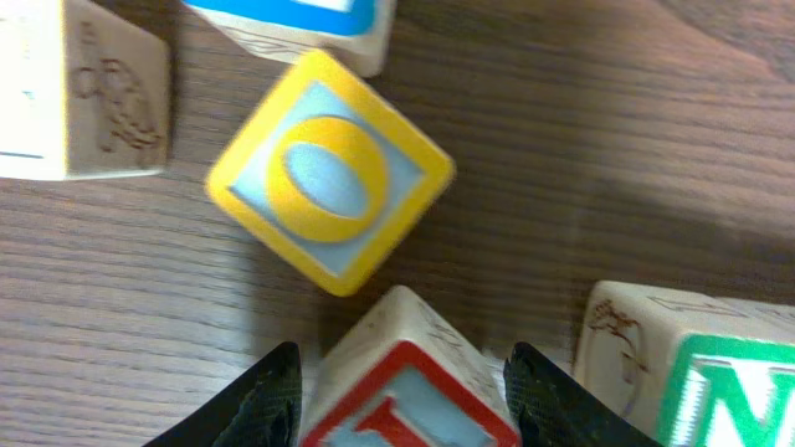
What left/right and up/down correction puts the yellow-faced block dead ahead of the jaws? 1.0 cm left / 5.1 cm up.
